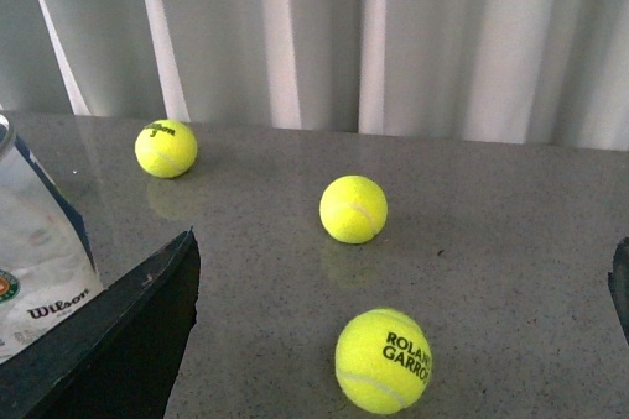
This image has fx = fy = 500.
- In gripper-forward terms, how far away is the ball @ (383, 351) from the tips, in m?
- It's 0.132 metres.
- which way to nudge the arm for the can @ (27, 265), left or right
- Confirmed: left.
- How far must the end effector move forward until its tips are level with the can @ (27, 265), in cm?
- 12.6 centimetres from the fingertips.
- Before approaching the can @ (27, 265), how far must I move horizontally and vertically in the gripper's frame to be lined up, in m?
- The alignment correction needed for the can @ (27, 265) in the gripper's own frame is 0.194 metres to the left and 0.130 metres down.
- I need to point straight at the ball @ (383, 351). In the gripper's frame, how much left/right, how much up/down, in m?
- Shift 0.009 metres to the right and 0.211 metres down.
